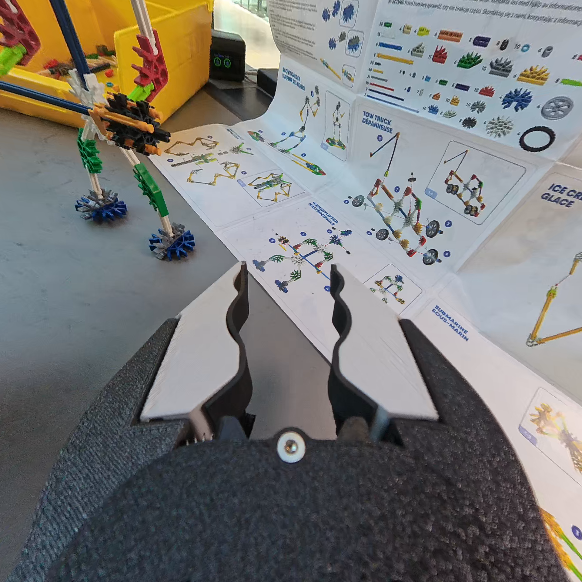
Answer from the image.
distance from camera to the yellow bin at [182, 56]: 0.34 m.
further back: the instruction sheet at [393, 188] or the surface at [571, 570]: The instruction sheet at [393, 188].
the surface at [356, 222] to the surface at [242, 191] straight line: 0.14 m.
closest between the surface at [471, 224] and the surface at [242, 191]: The surface at [471, 224].
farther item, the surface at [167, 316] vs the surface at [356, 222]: The surface at [356, 222].
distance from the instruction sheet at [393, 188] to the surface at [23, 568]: 0.34 m.
